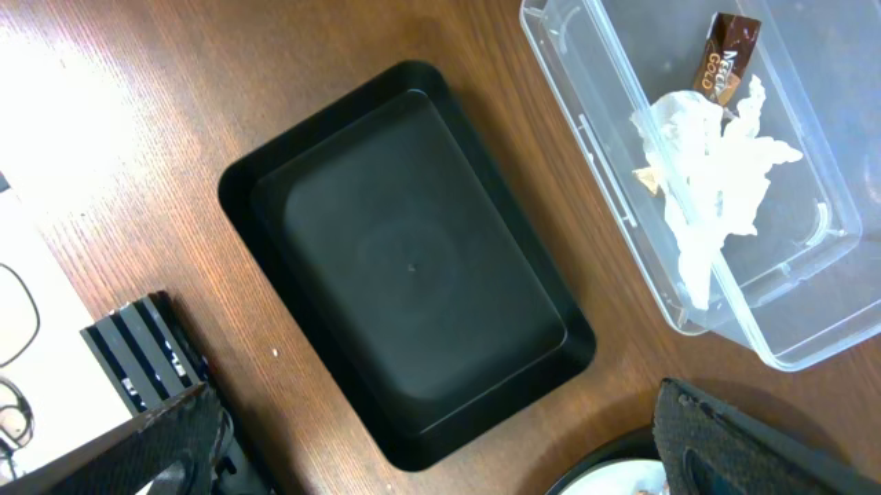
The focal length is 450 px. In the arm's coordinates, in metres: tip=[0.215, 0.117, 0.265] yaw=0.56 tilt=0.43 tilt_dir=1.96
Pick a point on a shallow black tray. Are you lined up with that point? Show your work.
Shallow black tray: at (372, 208)
Going straight down, the gripper lands at: (416, 278)
Offset right in the image ≈ -0.036 m
Offset up in the image ≈ 0.057 m
Image right, in the arm's axes = (cos(yaw), sin(yaw)) = (cos(0.56), sin(0.56)) = (0.847, 0.531)
Image up, in the arm's axes = (-sin(yaw), cos(yaw)) = (-0.531, 0.847)
Move = offset right * image right + offset up * image up = -0.036 * (0.847, 0.531) + 0.057 * (-0.531, 0.847) = (-0.061, 0.029) m
Target = tip + move = (0.215, 0.117) + (-0.061, 0.029) = (0.154, 0.146) m
Distance to move = sqrt((-0.061)^2 + 0.029^2) = 0.068 m
Lined up (within 0.02 m)? 0.068 >= 0.02, so no
